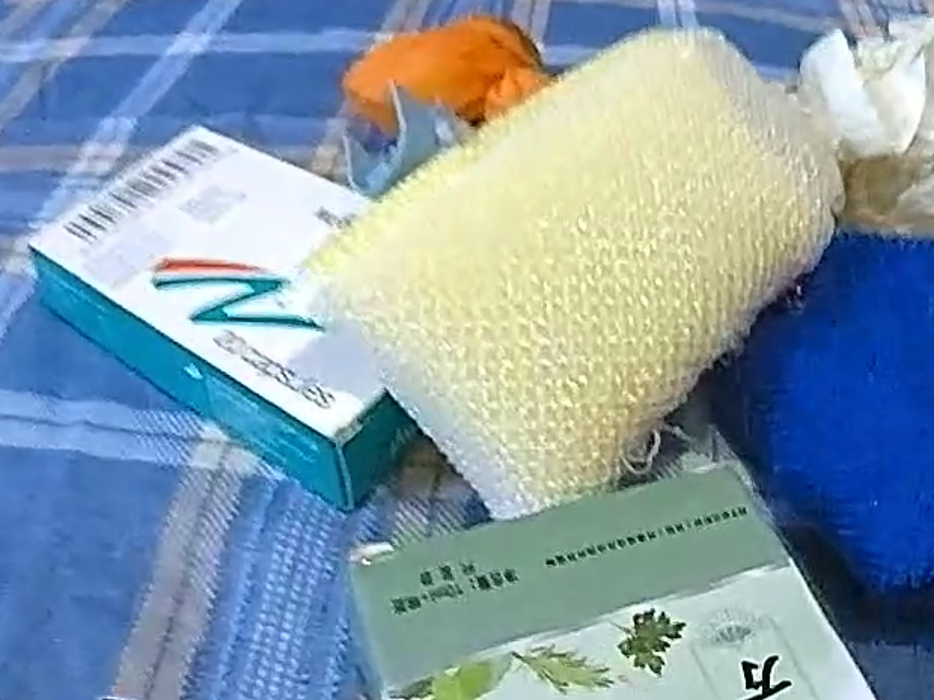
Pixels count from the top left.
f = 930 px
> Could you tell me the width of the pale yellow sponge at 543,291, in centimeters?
Around 5 centimeters, I'd say.
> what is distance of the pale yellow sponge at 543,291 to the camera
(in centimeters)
The pale yellow sponge at 543,291 sits about 13 centimeters away.
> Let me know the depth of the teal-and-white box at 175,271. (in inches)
Close to 6 inches.
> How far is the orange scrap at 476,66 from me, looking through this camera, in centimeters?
Maybe 20 centimeters.
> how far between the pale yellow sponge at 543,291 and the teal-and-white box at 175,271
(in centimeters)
That's roughly 7 centimeters.
